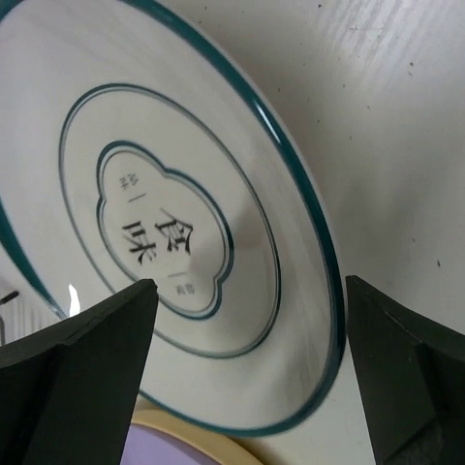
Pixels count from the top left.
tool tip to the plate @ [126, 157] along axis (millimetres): 50
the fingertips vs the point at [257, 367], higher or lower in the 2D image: higher
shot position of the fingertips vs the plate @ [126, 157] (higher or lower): lower
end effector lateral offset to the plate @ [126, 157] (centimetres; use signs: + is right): -5.3
